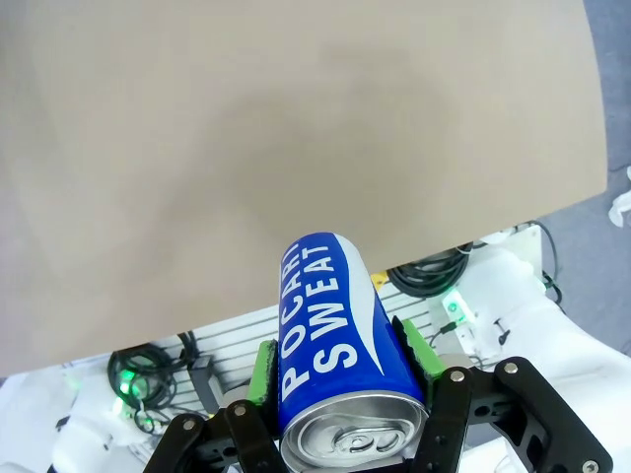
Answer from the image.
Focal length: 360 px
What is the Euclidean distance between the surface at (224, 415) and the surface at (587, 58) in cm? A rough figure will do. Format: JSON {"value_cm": 53}
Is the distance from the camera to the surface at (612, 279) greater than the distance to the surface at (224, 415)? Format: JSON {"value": true}
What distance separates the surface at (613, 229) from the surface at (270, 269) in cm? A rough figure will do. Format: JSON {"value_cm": 185}
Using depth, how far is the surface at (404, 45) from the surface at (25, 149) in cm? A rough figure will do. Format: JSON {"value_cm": 47}
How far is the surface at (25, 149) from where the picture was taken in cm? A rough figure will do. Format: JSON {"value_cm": 34}
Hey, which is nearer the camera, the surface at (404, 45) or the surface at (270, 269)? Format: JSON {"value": "surface at (404, 45)"}
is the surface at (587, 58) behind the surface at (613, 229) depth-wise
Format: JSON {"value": false}
